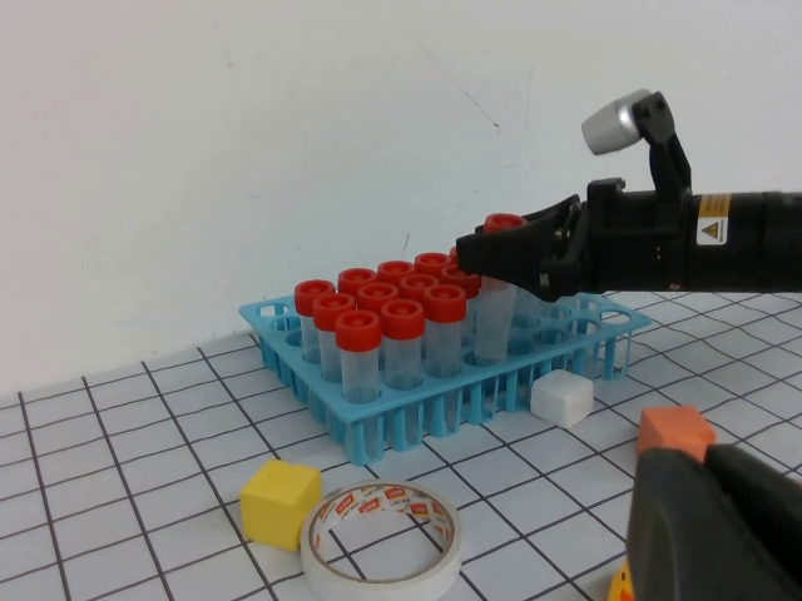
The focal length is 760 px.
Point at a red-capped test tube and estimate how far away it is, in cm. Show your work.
Position in the image: (330, 306)
Edges: (334, 293), (334, 381)
Size in the image = 381 - 293 = 88 px
Physical size: about 6.2 cm
Distance = focal length * physical size / size in the image = 760 * 6.2 / 88 = 53.5 cm
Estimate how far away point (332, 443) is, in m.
0.559
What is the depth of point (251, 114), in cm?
66.7
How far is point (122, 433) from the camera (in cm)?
57.6
